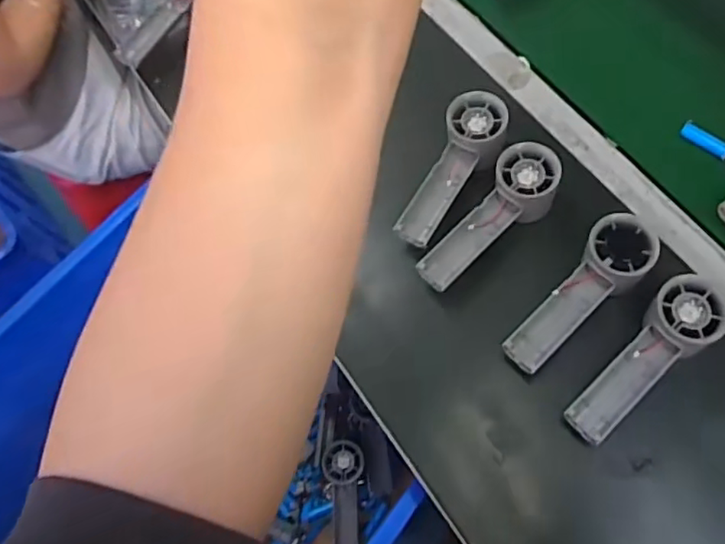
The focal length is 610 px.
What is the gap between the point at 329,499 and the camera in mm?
864

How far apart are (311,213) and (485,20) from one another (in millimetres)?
585

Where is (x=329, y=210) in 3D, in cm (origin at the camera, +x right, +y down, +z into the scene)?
(-0.9, -1.8, 17.8)

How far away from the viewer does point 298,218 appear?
17.0 centimetres

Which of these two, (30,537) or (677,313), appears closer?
(30,537)

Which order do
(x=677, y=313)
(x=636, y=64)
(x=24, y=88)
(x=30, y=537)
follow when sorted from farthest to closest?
(x=24, y=88)
(x=636, y=64)
(x=677, y=313)
(x=30, y=537)

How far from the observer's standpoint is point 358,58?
0.180 metres

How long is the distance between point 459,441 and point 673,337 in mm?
197

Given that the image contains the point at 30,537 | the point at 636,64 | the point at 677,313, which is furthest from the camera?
the point at 636,64

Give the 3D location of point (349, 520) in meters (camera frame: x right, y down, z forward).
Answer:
(-0.012, 0.330, 0.832)

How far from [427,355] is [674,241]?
25.3 centimetres

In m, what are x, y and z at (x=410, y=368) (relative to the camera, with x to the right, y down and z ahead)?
(0.045, 0.085, 0.538)

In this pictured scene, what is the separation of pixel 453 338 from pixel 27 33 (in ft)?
1.970

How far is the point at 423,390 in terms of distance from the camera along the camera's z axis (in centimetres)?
53.4

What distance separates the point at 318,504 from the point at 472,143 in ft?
1.824

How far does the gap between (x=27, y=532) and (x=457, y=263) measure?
40.3 centimetres

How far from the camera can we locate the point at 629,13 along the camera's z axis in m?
0.616

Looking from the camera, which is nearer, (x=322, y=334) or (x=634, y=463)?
(x=322, y=334)

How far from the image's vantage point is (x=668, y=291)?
0.465 meters

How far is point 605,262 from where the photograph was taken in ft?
1.591

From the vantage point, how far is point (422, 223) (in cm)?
54.9

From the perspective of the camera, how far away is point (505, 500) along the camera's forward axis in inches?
19.50
